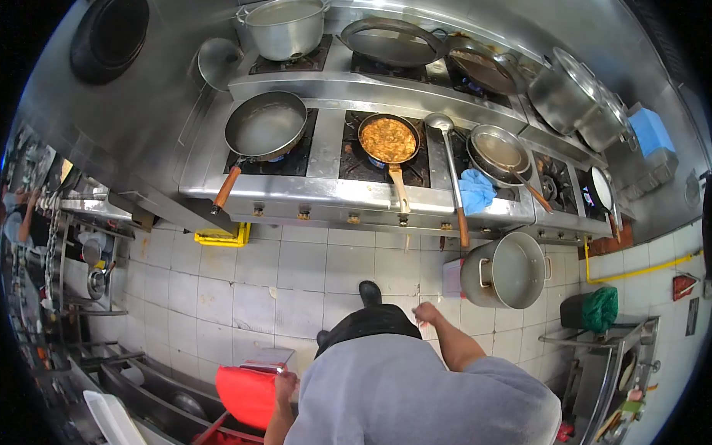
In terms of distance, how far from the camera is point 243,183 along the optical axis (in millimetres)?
1064

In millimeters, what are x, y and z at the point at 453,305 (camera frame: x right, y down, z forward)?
(621, 527, 1354)

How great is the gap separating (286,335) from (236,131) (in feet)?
3.662

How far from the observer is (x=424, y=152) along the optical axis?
0.776 m

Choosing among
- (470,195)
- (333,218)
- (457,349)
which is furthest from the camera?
(333,218)

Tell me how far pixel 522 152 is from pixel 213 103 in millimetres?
1235

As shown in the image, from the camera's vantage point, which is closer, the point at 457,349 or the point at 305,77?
the point at 457,349

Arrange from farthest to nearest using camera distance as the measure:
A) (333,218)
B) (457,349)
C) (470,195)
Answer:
(333,218), (470,195), (457,349)

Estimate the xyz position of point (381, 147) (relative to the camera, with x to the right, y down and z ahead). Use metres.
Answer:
(0.082, -0.240, 0.725)

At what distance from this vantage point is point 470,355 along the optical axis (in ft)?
1.292

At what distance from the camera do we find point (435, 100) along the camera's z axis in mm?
863

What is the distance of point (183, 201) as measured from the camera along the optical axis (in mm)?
710

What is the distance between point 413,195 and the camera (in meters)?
0.735

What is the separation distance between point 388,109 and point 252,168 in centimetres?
53.9

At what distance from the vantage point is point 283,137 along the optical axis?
0.716 m

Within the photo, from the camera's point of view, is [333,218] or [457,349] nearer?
[457,349]

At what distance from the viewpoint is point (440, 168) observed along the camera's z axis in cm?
76.6

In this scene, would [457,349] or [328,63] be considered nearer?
[457,349]

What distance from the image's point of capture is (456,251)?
147.0 centimetres

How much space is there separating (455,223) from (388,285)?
70.3 centimetres

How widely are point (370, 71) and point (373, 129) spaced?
0.857ft

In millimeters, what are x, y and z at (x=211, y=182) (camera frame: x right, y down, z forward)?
(-501, -140, 702)

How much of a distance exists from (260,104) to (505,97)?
1.006m
